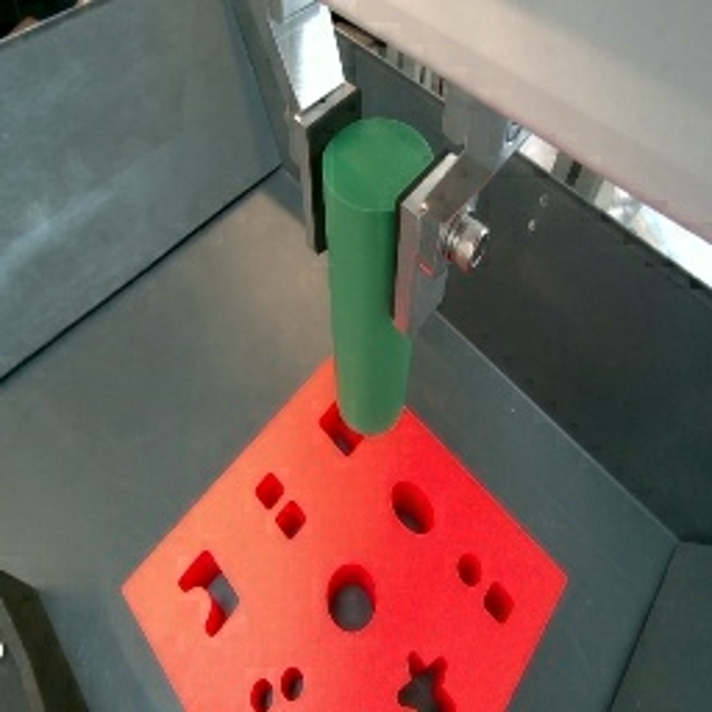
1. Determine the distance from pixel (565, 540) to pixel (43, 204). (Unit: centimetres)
Approximately 56.2 cm
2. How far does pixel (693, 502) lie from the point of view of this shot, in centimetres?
Approximately 34.8 cm
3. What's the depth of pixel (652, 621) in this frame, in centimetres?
Approximately 33.8 cm
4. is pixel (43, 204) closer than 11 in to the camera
No
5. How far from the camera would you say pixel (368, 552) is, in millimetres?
Approximately 320 mm
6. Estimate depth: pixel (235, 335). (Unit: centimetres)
Approximately 46.5 cm
